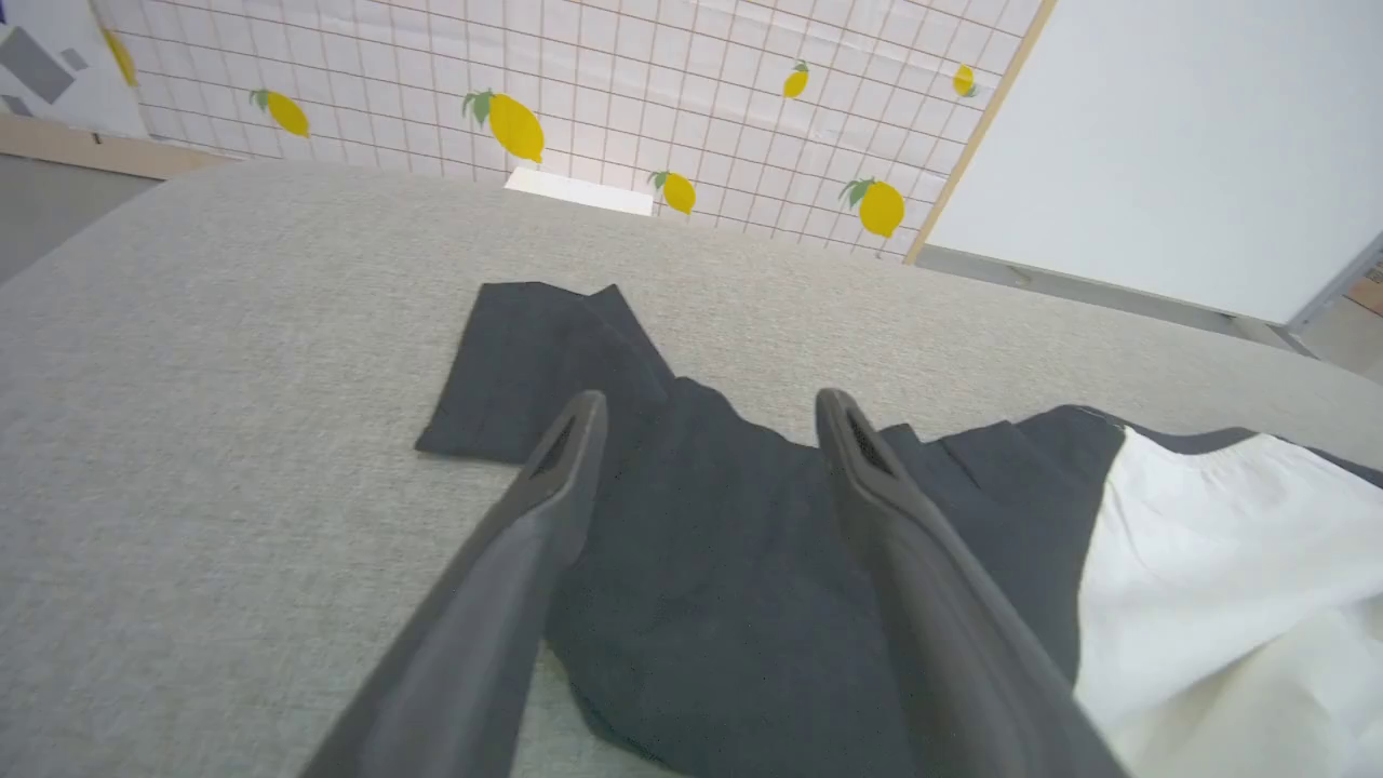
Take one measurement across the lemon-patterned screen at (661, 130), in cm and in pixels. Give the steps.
Actual span ≈ 129.1 cm
Edge pixels: (148, 130), (974, 130)
Span in pixels = 974 - 148 = 826 px
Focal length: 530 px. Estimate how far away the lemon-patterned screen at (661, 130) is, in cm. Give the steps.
Distance from the camera = focal length · actual span / span in pixels = 530 · 129.1 / 826 = 82.8 cm
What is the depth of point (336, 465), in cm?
18.5
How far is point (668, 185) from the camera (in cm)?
86.8
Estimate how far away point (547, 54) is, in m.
0.736
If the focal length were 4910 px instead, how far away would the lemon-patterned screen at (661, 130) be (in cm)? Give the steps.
Distance from the camera = focal length · actual span / span in pixels = 4910 · 129.1 / 826 = 767.4 cm
